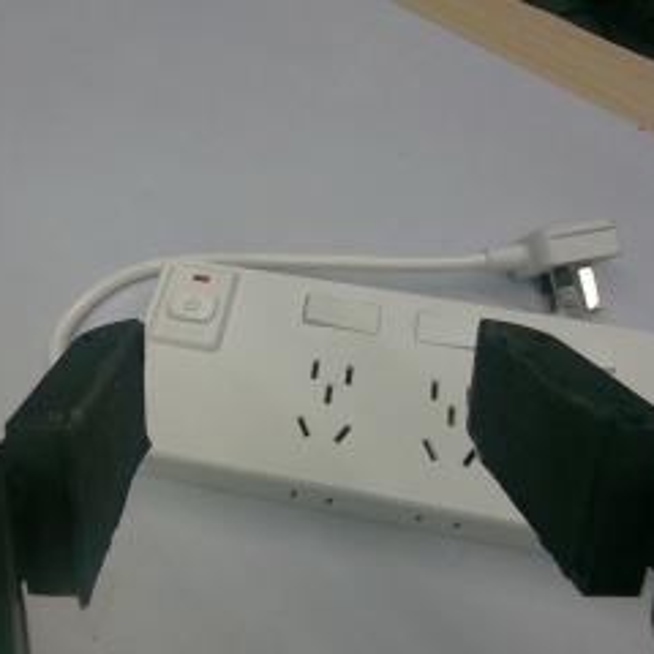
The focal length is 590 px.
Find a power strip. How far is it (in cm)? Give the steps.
Location: (309, 371)
Opposite edges: (411, 524), (447, 300)
Size in the image = √((447 - 411)² + (524 - 300)²) = 227 px
Physical size ≈ 8.8 cm
Distance from the camera = focal length × physical size / size in the image = 590 × 8.8 / 227 = 22.9 cm
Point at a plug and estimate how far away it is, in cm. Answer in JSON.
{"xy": [554, 254], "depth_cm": 23.9}
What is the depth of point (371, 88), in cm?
35.2
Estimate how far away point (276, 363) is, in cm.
22.4
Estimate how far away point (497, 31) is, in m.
0.400
